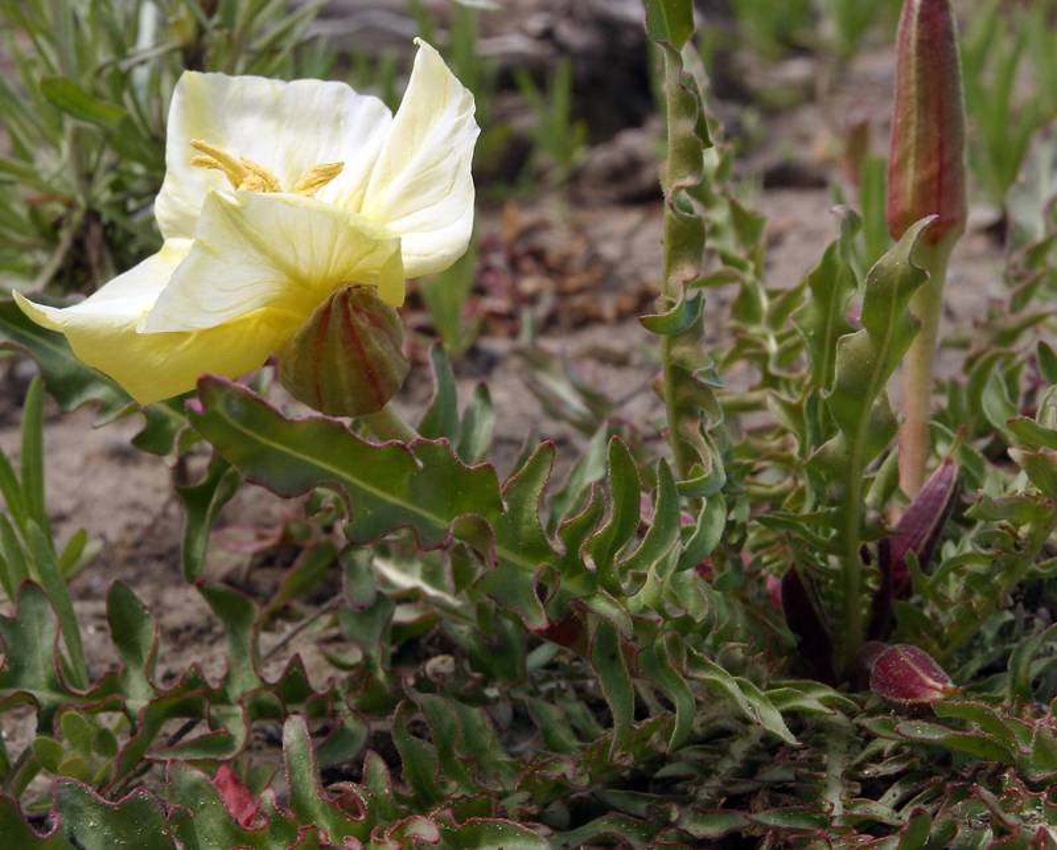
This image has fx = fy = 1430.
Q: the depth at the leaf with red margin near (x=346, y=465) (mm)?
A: 193 mm.
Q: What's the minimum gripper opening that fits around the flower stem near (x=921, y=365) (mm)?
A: 5 mm.
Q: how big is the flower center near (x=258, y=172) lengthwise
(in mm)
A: 20 mm.
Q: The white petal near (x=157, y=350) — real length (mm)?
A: 35 mm.
